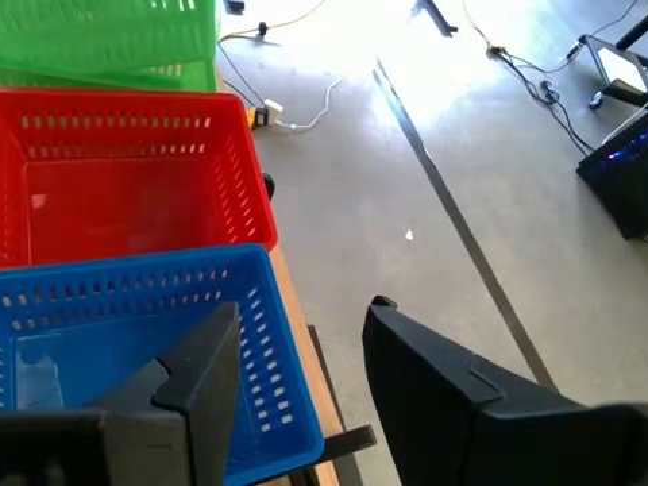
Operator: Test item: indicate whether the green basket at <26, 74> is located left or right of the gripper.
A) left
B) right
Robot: A
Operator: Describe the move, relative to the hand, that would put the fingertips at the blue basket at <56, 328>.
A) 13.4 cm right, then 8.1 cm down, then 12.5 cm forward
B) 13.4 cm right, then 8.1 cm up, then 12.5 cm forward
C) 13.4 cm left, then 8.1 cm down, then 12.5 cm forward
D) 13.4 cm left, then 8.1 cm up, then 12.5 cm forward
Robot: C
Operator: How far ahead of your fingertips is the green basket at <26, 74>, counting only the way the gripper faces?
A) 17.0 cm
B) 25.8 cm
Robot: B
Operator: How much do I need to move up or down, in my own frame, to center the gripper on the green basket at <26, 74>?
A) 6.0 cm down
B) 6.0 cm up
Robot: B
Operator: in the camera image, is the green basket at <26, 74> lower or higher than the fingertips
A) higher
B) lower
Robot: A
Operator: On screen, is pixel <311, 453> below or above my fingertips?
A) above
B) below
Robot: B
